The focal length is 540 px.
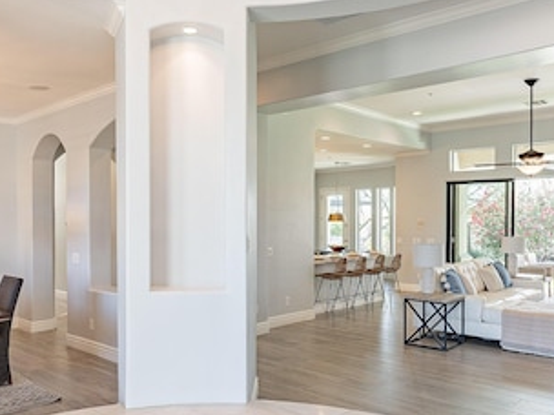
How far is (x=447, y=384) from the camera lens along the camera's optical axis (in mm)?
4945

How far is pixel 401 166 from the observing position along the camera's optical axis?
11985mm

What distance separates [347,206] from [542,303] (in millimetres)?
8580

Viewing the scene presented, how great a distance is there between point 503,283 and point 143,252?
6.50 metres

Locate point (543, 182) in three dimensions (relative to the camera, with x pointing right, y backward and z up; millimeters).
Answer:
(5091, -10719, 460)

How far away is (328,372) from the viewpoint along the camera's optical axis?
527cm

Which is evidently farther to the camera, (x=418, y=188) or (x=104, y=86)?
(x=418, y=188)

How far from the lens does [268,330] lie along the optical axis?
727 centimetres

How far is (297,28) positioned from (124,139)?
2277mm

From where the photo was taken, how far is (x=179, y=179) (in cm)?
414

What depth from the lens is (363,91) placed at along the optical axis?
5.77 meters

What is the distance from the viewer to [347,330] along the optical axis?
741 cm

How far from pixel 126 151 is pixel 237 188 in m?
0.83

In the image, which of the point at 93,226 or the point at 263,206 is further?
the point at 263,206

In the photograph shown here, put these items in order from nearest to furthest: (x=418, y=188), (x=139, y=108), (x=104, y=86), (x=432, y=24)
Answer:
(x=139, y=108) < (x=432, y=24) < (x=104, y=86) < (x=418, y=188)

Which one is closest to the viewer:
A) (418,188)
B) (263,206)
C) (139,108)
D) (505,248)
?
(139,108)

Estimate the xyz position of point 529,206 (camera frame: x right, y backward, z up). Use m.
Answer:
(4.90, -10.87, 0.01)

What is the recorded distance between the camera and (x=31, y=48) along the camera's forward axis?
4.68 m

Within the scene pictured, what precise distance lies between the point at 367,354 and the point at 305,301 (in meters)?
2.17

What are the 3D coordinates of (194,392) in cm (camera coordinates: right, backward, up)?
(-61, -380, -133)

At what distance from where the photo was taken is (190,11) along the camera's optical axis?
384 cm

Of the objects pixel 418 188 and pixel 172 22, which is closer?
pixel 172 22

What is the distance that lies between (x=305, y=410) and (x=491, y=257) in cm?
858
